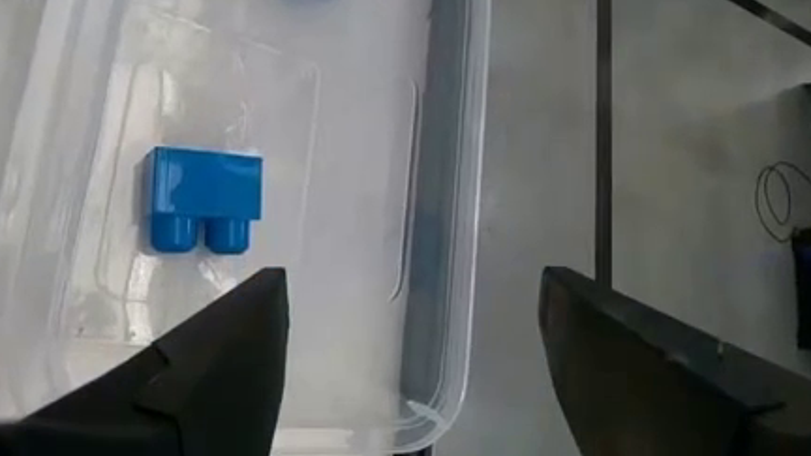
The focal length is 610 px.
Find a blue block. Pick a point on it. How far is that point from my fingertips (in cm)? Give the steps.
Where the fingertips would meet: at (415, 302), depth ≈ 10.9 cm
Blue block: at (203, 182), depth ≈ 35.1 cm
Forward = object depth - fingertip depth = 35.1 - 10.9 = 24.2 cm
Right of the fingertips ≈ -9.9 cm
Down from the fingertips ≈ -2.8 cm
Total distance = sqrt(forward^2 + right^2 + down^2) = sqrt(24.2^2 + (-9.9)^2 + (-2.8)^2) = 26.3 cm
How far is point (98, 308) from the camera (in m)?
0.350
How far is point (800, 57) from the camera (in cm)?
258.7
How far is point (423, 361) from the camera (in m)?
0.444
